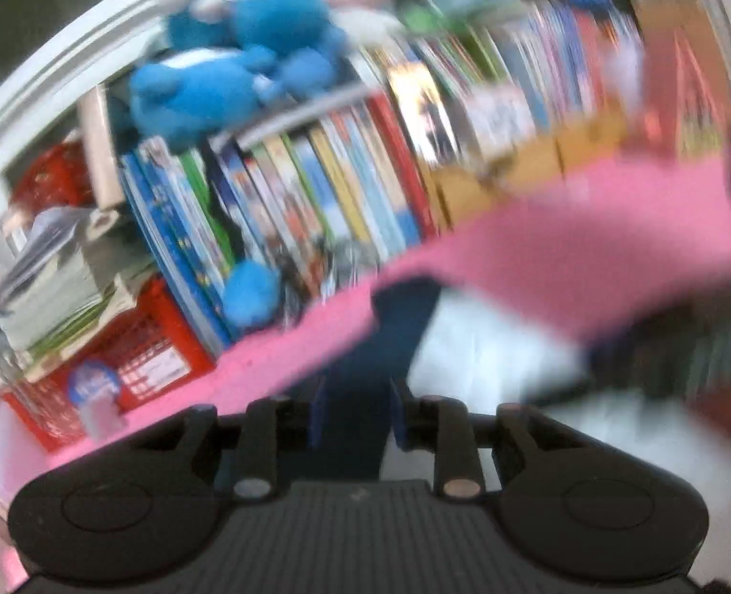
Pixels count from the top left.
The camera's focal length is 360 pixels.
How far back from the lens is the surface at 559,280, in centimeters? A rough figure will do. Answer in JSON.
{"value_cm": 30}

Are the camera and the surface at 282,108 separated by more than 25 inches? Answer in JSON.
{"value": false}

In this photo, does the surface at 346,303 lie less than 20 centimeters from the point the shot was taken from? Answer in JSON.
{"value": false}

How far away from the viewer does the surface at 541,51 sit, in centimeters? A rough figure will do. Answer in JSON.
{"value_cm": 44}

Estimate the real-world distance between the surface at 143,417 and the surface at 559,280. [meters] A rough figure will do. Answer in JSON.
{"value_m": 0.48}

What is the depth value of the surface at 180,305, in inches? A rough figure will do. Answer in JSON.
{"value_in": 16}

